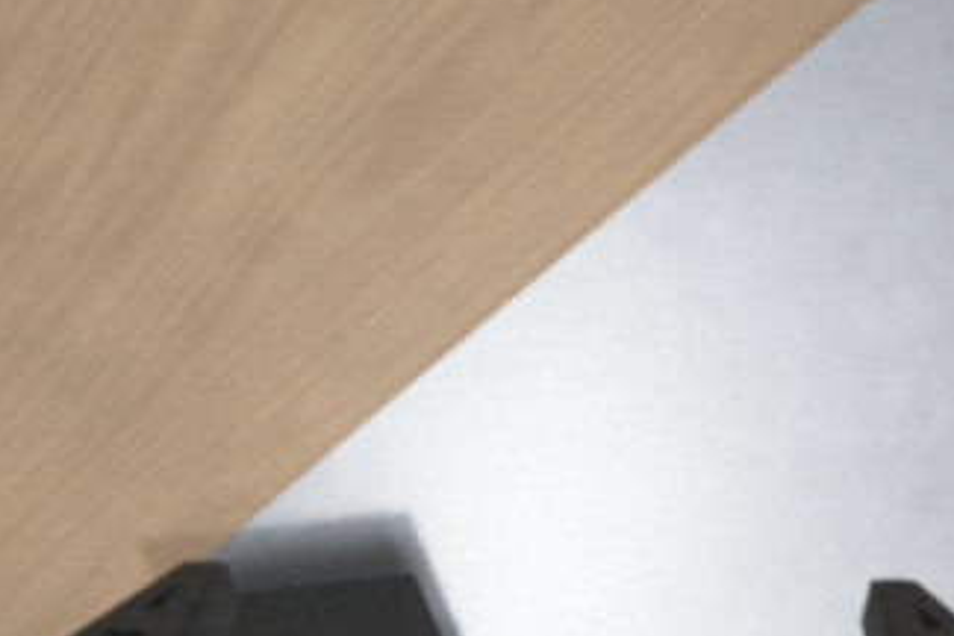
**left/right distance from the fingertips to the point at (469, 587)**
left by 1.6 in

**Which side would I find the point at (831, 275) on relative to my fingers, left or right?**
right

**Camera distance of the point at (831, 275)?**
~8.4 in

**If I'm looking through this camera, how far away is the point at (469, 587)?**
~11.1 in

